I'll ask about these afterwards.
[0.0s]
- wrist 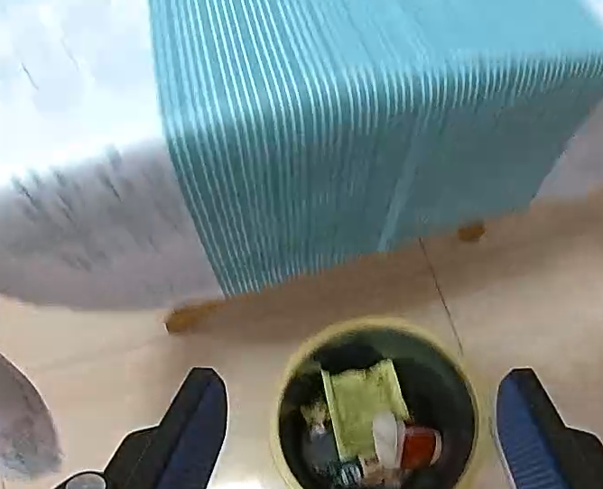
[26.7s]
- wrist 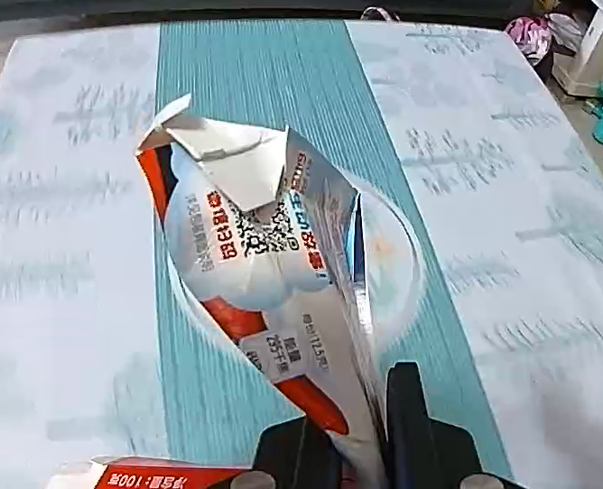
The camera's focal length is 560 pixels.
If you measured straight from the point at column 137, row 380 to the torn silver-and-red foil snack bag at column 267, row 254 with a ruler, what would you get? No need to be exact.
31 cm
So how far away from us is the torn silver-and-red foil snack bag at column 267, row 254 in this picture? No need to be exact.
9 cm
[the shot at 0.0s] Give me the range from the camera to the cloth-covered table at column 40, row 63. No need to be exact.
24 cm
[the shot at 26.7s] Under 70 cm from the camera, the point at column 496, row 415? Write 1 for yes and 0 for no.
1
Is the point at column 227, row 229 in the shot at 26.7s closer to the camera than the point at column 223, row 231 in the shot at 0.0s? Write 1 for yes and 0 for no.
1
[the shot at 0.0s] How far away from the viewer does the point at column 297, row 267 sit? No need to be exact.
36 cm
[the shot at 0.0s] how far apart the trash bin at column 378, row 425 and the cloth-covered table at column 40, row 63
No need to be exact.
60 cm
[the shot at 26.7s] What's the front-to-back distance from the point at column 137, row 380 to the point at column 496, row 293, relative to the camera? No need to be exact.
8 cm
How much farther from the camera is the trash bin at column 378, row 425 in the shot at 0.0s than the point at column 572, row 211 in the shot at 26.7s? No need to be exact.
18 cm
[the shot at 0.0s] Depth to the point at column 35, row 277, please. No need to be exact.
27 cm
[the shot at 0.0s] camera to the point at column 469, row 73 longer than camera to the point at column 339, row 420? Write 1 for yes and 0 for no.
0
